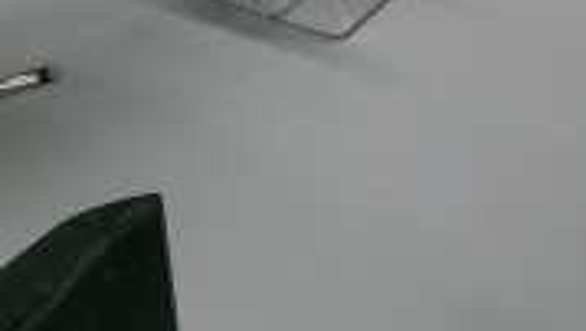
What depth would a depth sensor at the camera report for the spot at column 194, row 296? (Unit: meters) Number only. -> 0.253
Is it more than 0.1 meters from the camera to the spot at column 335, row 296? -> Yep.
i need the depth for the spot at column 293, row 208
(Unit: meters) Number only. -> 0.270
Which is at a greater distance from the camera, the spot at column 217, row 149 or the spot at column 4, row 136? -> spot at column 4, row 136
Tell me how far into the scene the spot at column 335, row 119 sits, measured from the camera. (Unit: meters) Number only. -> 0.297
